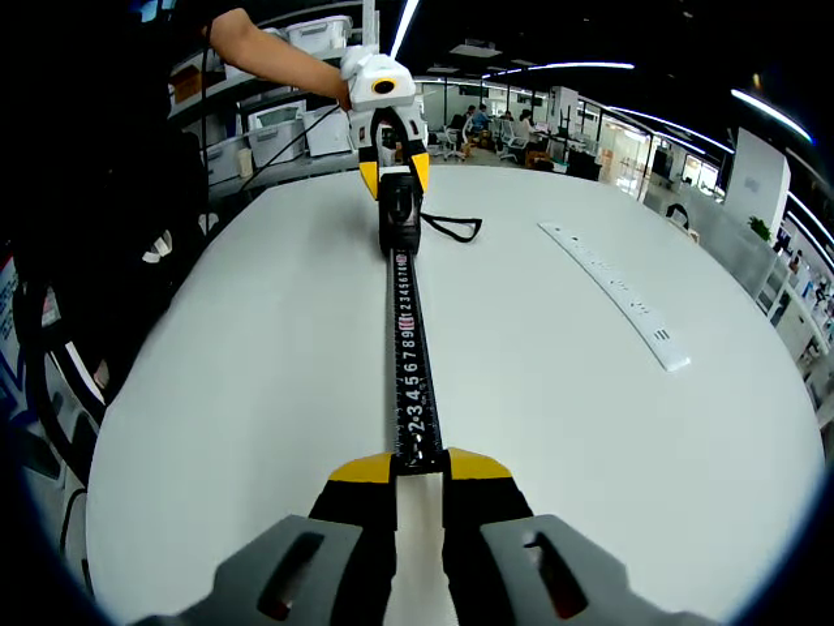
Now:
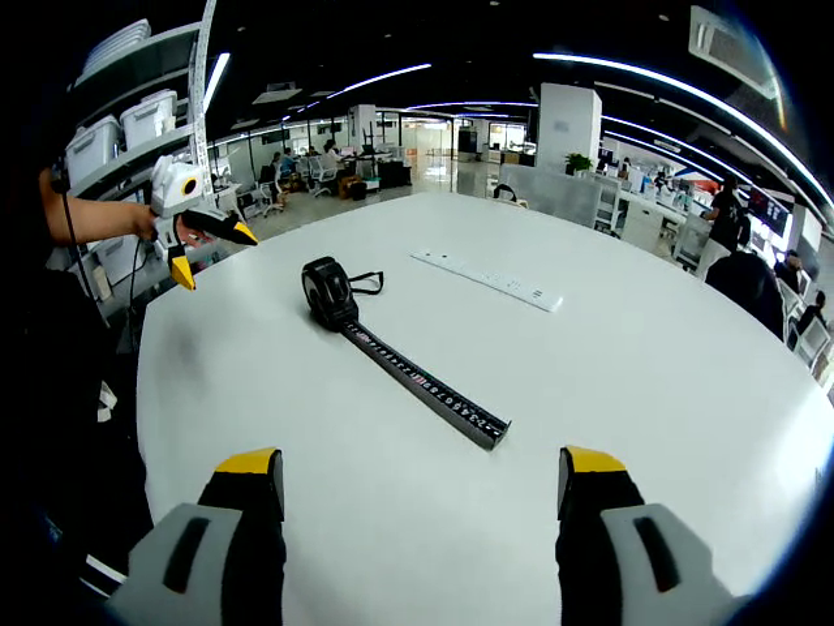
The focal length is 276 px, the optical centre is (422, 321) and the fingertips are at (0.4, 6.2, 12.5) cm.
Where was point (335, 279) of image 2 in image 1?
[399, 196]
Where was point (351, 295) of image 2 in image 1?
[417, 223]
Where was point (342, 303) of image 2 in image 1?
[401, 228]
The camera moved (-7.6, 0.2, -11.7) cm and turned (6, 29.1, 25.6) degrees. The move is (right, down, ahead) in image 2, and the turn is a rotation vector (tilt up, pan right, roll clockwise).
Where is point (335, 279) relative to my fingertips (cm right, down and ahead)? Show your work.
Match in image 1: (399, 196)
Lens distortion: small
With the camera's turn undone = (399, 196) rotated by (-6, -29.1, -25.6) degrees = (184, 264)
Shift in x = 184 − 335 = -151 px
Pixels from centre = 184 − 422 = -238 px
Depth = (focal length × move right − pixels from centre × move ahead) ÷ shift = (276 × (-7.6) − (-238) × (-11.7)) ÷ (-151) = (-2097.6 − 2784.6) ÷ (-151) = -4882.2 ÷ (-151) = 32.3 cm
Right of the camera ≈ -10.6 cm
Down from the camera ≈ -5.1 cm
From the fingertips = (right, down, depth) − fingertips = (-10.6, -5.1, 32.3) − (0.4, 6.2, 12.5) = (-11.0, -11.3, 19.8) cm
Between the fingers? no
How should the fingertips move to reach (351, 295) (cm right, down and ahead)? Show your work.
Match in image 1: (417, 223)
Lens distortion: small
With the camera's turn undone = (417, 223) rotated by (-6, -29.1, -25.6) degrees = (224, 287)
Shift in x = 224 − 351 = -127 px
Pixels from centre = 224 − 422 = -198 px
Depth = (focal length × move right − pixels from centre × move ahead) ÷ shift = (276 × (-7.6) − (-198) × (-11.7)) ÷ (-127) = (-2097.6 − 2316.6) ÷ (-127) = -4414.2 ÷ (-127) = 34.8 cm
Right of the camera ≈ -9.2 cm
Down from the camera ≈ -3.3 cm
From the fingertips = (right, down, depth) − fingertips = (-9.2, -3.3, 34.8) − (0.4, 6.2, 12.5) = (-9.6, -9.5, 22.3) cm
Between the fingers? no
